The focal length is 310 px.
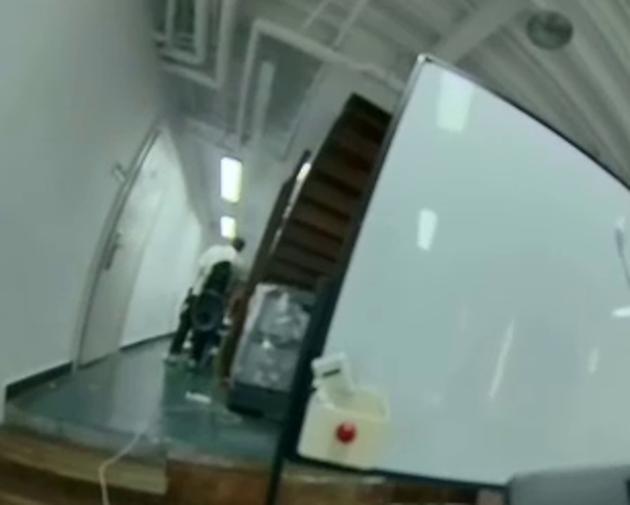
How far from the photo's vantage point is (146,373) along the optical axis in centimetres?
264.9

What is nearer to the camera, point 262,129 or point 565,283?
point 565,283

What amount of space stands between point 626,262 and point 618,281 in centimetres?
6.7

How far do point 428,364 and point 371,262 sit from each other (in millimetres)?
217

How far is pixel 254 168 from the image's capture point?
3.751m

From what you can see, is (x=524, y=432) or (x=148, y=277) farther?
(x=148, y=277)

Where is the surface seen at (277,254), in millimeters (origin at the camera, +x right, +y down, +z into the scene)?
(-383, 17, 3320)

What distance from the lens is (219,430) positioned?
5.893 feet

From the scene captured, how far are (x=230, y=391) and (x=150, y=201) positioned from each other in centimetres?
204.3

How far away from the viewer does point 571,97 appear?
153.5 cm

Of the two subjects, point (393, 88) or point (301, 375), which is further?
point (393, 88)

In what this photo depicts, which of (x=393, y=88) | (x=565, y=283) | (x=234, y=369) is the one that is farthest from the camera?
(x=234, y=369)

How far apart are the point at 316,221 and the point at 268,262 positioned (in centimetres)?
67.6

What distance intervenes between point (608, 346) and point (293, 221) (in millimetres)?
2771

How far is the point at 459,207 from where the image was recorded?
1.938 feet

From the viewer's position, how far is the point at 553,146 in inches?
25.33

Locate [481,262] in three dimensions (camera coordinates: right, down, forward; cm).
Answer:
(32.3, 0.6, 55.9)

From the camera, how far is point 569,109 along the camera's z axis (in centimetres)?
162.8

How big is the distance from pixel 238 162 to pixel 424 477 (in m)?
3.703

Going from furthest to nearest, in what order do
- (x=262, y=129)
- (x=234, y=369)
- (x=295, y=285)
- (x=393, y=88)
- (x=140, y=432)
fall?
(x=295, y=285)
(x=262, y=129)
(x=234, y=369)
(x=393, y=88)
(x=140, y=432)

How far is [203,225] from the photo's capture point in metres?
5.246

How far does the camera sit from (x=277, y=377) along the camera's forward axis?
2459mm

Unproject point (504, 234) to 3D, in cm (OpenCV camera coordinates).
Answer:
(38.2, -5.9, 57.6)
